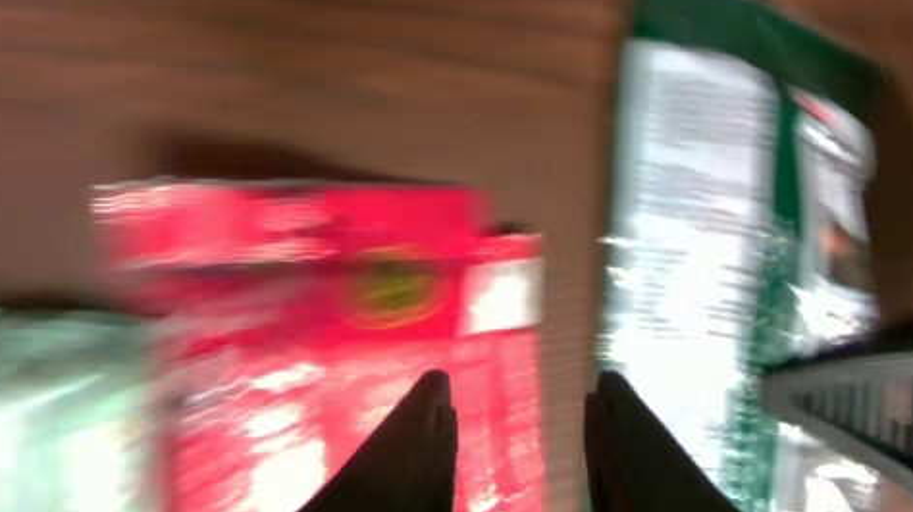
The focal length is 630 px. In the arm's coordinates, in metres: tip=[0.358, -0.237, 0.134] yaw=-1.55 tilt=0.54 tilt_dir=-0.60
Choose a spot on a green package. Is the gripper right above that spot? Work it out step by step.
Green package: pixel (744, 145)
Spot straight below the gripper: (391, 271)
Error right in the image: about 0.158 m
Error up in the image: about 0.048 m
Image right, in the arm's axes = (cos(yaw), sin(yaw)) = (cos(-1.55), sin(-1.55)) = (0.021, -1.000)
Image up, in the arm's axes = (-sin(yaw), cos(yaw)) = (1.000, 0.021)
Move = error right * image right + error up * image up = 0.158 * (0.021, -1.000) + 0.048 * (1.000, 0.021) = (0.051, -0.157) m
New position = tip + move = (0.358, -0.237) + (0.051, -0.157) = (0.409, -0.394) m
Distance to move = sqrt(0.051^2 + (-0.157)^2) = 0.165 m
Lined up (within 0.02 m)? 0.165 >= 0.02, so no
